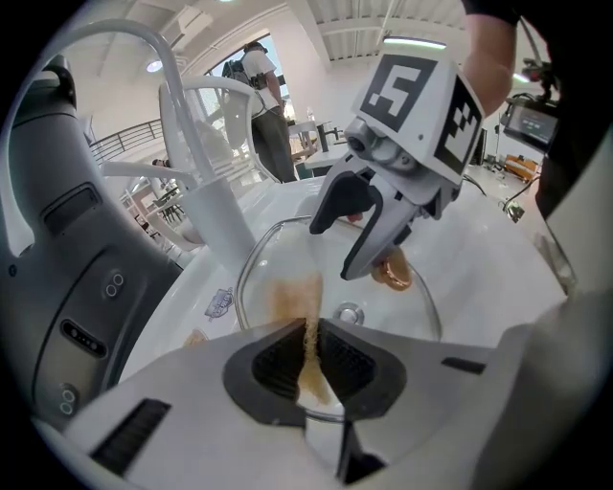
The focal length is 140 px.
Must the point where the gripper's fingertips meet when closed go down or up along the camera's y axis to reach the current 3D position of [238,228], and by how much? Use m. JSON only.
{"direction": "up", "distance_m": 0.071}

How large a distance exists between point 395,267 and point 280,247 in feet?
0.507

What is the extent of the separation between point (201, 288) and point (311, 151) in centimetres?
196.0

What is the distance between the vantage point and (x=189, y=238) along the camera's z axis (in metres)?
0.548

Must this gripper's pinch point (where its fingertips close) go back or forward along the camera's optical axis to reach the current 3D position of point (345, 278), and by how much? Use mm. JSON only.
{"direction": "forward", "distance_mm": 31}

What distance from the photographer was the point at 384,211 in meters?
0.108

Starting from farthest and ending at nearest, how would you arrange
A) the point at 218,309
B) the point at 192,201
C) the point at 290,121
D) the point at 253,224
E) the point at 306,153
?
1. the point at 306,153
2. the point at 290,121
3. the point at 253,224
4. the point at 218,309
5. the point at 192,201

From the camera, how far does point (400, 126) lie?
6.0 cm

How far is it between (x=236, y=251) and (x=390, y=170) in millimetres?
172

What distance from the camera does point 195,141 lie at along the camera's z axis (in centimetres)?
10.2

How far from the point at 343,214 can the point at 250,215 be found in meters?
0.186

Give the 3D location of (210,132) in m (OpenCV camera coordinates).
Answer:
(-0.352, -0.400, 0.374)

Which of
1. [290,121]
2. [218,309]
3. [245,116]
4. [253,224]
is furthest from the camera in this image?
[290,121]

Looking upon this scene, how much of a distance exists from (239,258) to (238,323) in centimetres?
7.3

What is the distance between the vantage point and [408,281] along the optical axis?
0.122 metres

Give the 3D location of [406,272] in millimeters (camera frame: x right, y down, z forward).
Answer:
(101, 29, 129)

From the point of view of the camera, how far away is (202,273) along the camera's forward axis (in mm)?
171

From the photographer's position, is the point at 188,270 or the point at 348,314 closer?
the point at 188,270

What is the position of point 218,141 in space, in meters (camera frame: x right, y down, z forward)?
(-0.346, -0.398, 0.428)

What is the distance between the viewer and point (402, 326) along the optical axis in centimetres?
20.7

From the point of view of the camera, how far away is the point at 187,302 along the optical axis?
5.61 inches

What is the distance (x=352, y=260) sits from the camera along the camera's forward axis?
0.131 metres

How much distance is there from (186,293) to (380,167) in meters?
0.259

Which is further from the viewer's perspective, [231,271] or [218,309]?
[231,271]

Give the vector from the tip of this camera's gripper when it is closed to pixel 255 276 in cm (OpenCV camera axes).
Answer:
(-7.1, -1.5, 5.2)

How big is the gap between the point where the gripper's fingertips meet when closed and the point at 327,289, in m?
0.190
